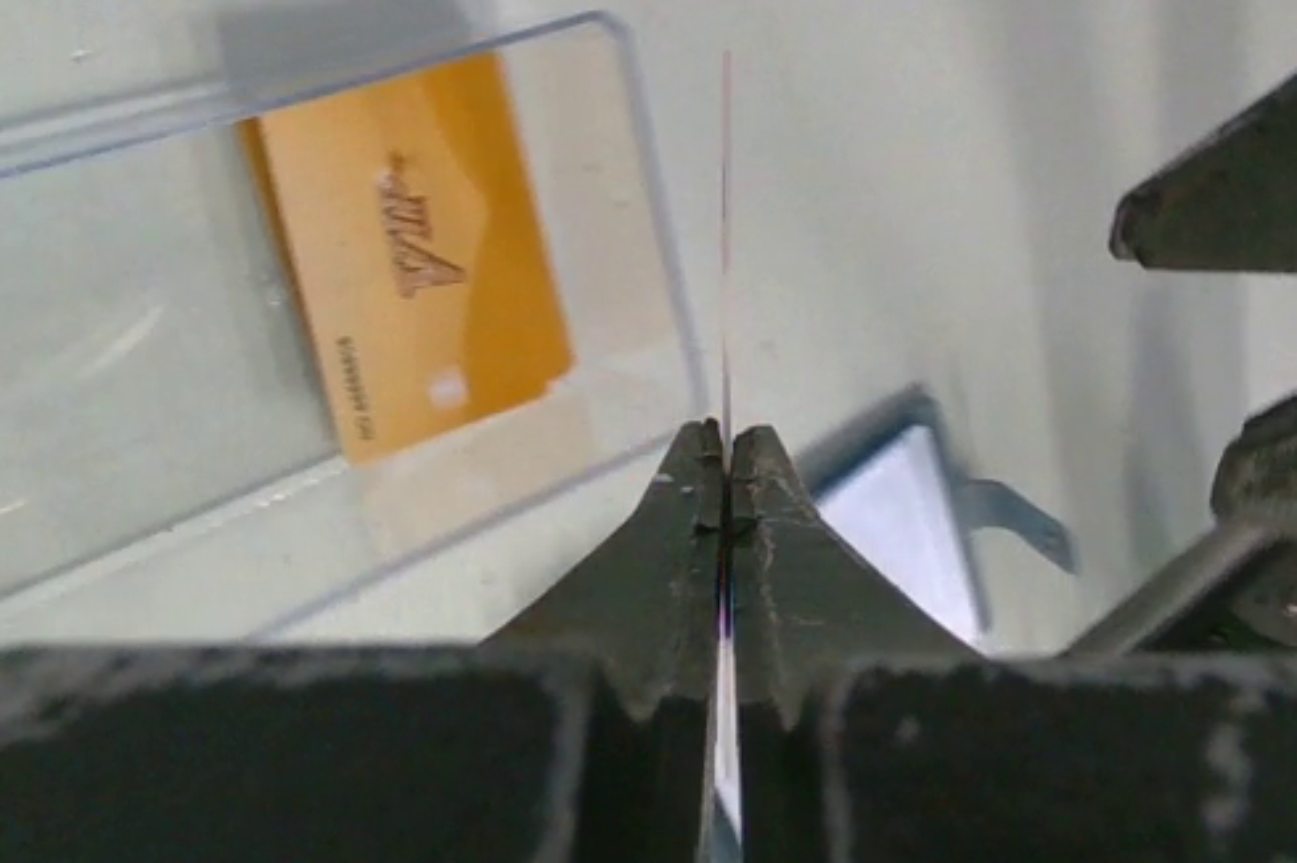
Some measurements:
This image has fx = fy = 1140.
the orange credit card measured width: 2 inches
